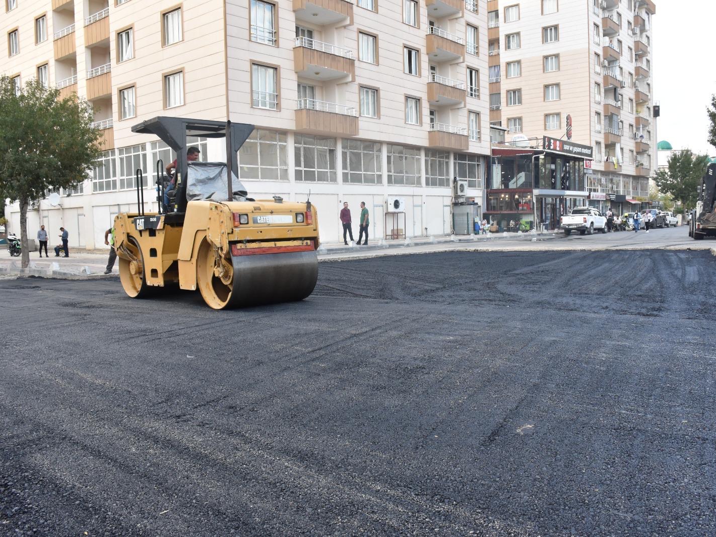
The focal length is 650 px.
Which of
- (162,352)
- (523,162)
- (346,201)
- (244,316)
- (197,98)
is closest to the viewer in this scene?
(162,352)

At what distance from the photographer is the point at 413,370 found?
18.8 feet

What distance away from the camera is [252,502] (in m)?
3.17

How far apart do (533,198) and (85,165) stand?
34.0 metres

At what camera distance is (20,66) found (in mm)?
43279

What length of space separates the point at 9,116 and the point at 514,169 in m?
38.5

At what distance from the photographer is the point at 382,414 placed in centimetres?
450

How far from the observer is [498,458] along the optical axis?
363 cm

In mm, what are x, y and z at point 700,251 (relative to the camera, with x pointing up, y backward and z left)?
(578, -21302, -11365)

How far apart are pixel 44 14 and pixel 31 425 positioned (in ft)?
142

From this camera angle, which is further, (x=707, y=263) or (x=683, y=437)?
(x=707, y=263)

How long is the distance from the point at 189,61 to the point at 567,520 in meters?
30.7

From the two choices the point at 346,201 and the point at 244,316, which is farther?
the point at 346,201

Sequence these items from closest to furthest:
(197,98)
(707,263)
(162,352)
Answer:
(162,352) < (707,263) < (197,98)

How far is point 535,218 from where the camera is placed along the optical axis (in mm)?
49311

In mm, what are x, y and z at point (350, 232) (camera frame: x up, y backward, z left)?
(1655, -30184, 349)

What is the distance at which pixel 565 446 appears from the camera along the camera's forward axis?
12.4 feet

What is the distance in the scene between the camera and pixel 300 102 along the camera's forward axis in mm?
32937

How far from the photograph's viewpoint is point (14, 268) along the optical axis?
73.3 ft

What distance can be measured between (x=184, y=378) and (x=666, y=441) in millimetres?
3830

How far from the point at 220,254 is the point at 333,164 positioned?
26.3 m

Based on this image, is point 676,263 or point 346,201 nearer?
point 676,263

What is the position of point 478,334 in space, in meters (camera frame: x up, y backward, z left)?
(-0.74, -7.26, -1.36)
